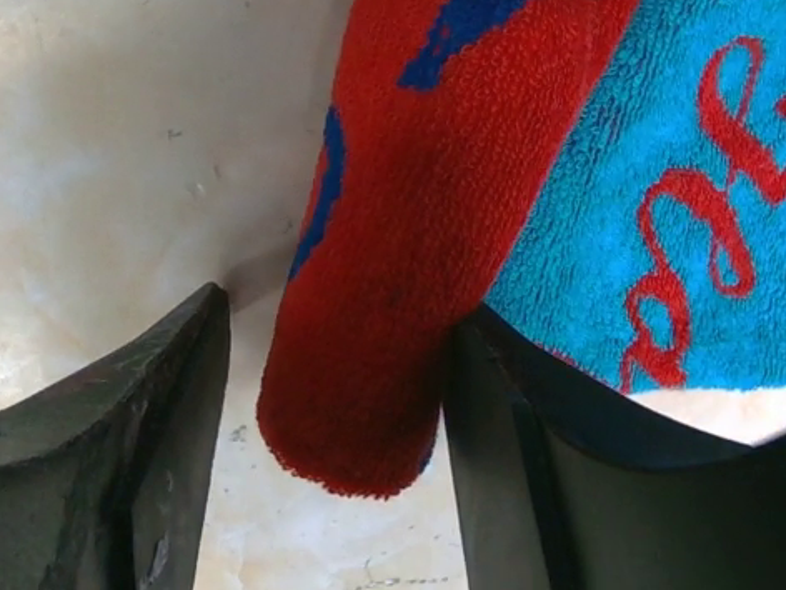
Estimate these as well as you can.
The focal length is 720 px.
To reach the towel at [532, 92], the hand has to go right.
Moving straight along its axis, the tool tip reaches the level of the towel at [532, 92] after 0.3 in.
